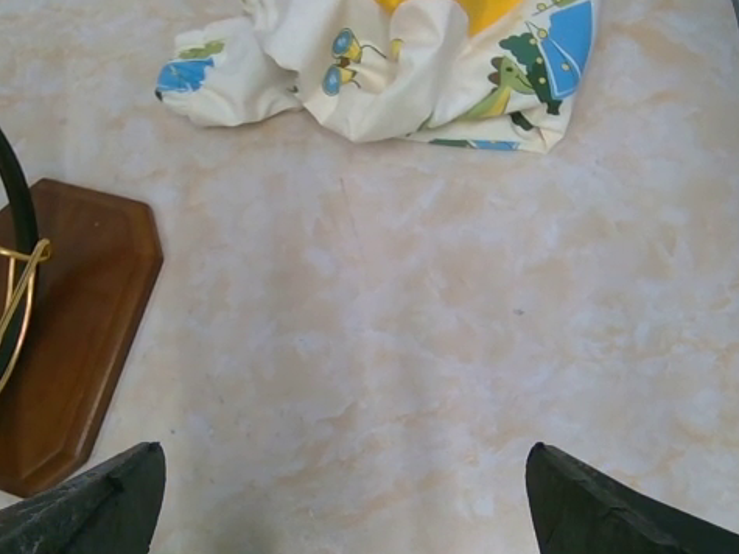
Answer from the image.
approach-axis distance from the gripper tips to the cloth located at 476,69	0.305m
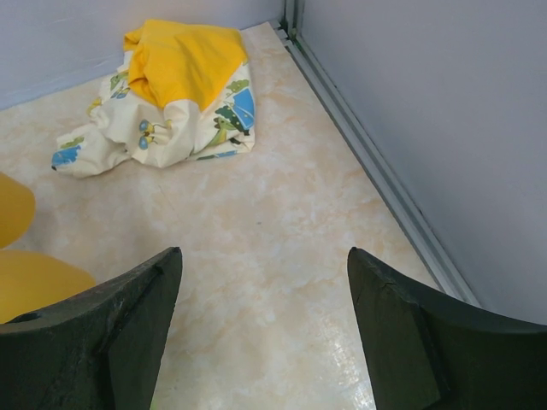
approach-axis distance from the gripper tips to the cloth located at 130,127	0.286m
